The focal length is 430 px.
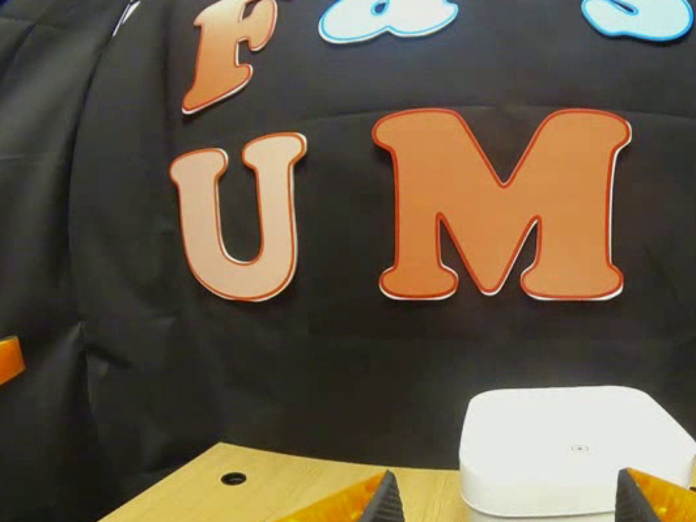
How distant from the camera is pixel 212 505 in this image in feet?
1.913

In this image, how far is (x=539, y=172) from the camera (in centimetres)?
50.6

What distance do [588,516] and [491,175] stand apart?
1.540 ft

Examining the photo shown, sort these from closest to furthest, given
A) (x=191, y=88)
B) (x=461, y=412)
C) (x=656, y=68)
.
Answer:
1. (x=656, y=68)
2. (x=461, y=412)
3. (x=191, y=88)

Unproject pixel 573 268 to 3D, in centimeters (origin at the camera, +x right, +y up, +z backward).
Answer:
(30.3, -0.8, -50.8)

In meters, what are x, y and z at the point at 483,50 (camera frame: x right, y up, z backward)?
(0.164, 0.352, -0.518)

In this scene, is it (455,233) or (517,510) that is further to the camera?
(455,233)

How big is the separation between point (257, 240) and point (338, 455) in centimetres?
46.3

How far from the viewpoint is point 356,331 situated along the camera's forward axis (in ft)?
2.128

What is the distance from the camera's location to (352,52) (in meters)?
0.592

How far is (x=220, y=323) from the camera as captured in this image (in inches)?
29.23

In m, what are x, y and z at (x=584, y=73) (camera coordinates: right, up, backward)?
(0.299, 0.313, -0.467)

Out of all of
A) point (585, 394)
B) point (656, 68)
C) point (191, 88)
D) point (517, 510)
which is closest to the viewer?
point (517, 510)

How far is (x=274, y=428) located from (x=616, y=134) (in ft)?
2.657

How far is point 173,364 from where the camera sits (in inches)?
30.87

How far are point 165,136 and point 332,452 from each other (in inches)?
29.50

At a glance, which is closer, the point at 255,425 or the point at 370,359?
the point at 370,359

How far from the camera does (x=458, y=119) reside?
0.537m

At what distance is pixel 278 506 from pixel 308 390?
0.239 m

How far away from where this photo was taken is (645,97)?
0.437m

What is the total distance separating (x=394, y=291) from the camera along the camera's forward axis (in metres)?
0.606

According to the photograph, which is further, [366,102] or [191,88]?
[191,88]

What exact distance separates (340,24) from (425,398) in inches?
27.88
